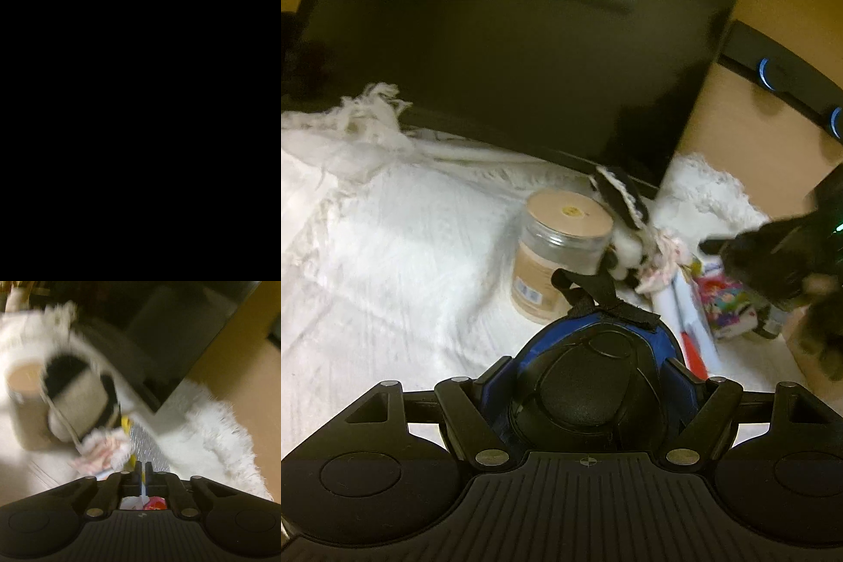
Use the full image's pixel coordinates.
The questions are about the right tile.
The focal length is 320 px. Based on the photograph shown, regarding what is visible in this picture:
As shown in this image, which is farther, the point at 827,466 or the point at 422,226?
the point at 422,226

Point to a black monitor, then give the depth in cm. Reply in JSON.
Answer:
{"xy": [522, 65], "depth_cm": 33.0}

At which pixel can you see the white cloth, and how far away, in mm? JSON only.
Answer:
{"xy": [370, 259], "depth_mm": 269}

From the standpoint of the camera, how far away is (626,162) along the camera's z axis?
36.7cm

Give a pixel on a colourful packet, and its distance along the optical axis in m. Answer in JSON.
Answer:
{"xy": [725, 303], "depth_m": 0.346}

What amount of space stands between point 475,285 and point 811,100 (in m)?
0.553

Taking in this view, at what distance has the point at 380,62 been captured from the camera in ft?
1.104

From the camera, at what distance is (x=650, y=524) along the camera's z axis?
4.0 centimetres

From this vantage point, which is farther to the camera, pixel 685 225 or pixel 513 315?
pixel 685 225

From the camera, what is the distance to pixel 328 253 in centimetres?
26.1

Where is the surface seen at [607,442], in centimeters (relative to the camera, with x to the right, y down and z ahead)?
(1.6, 5.9, 10.7)

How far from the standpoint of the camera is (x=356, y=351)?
214mm

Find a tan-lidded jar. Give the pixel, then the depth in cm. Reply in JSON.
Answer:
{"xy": [562, 255], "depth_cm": 24.3}

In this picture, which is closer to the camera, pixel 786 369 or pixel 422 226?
pixel 422 226

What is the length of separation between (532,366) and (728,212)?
17.09 inches

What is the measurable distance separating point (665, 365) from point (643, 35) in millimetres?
362

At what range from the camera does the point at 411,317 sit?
0.252 metres

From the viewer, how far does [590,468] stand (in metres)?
0.057

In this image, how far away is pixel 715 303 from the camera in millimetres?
353

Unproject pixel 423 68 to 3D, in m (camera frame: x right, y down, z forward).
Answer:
(-0.195, -0.287, 0.341)

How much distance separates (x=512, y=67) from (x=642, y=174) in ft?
0.695
